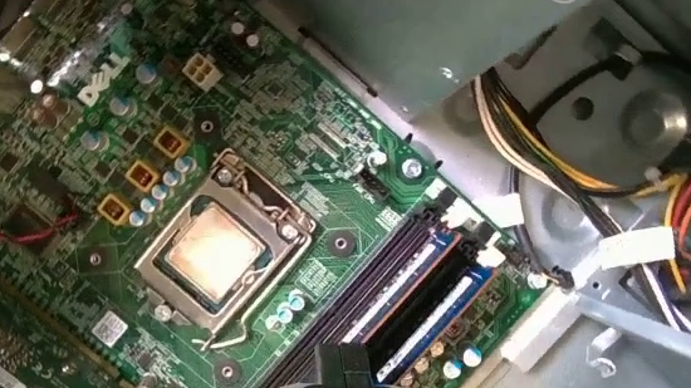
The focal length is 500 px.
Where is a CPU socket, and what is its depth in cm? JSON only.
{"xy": [240, 234], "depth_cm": 20.7}
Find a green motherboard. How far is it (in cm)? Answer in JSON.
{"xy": [181, 186], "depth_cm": 20.8}
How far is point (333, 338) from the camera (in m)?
0.20
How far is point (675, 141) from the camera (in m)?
0.22
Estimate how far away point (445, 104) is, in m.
0.22
